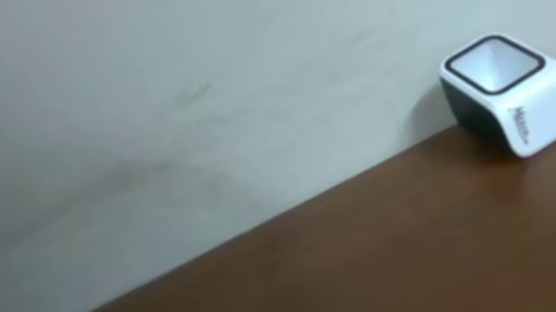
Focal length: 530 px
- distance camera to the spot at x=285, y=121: 24.4 in
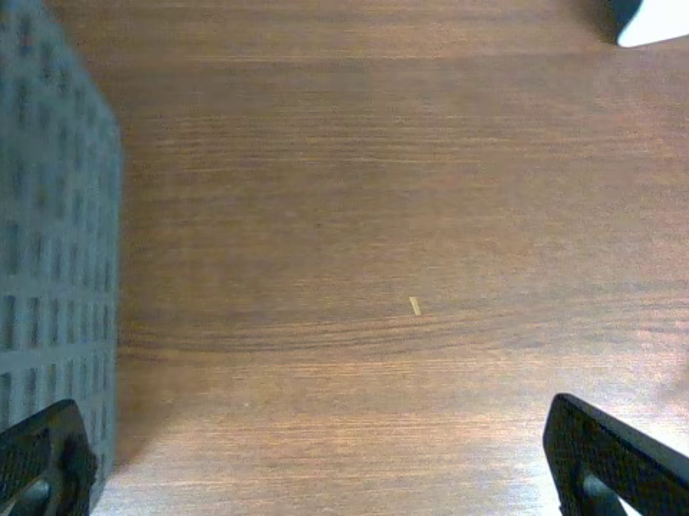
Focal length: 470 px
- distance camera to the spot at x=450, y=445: 15.8 in
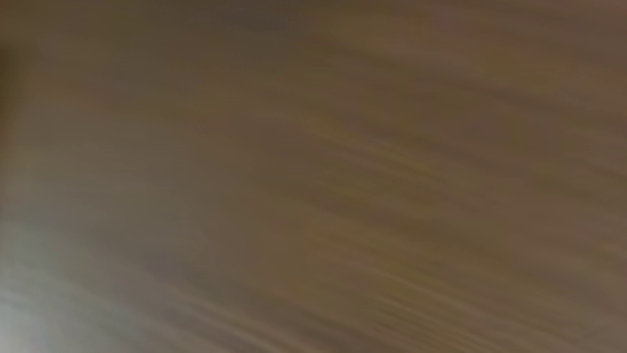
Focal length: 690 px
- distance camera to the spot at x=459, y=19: 9.1 in
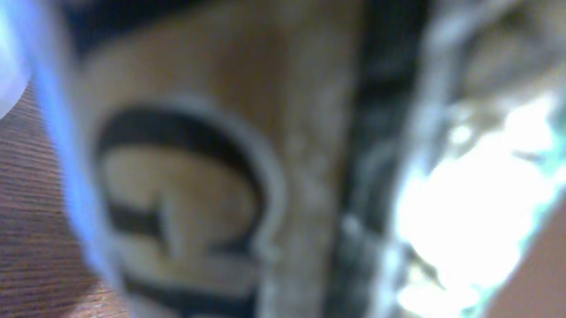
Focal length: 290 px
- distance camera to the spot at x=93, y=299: 5.3 in
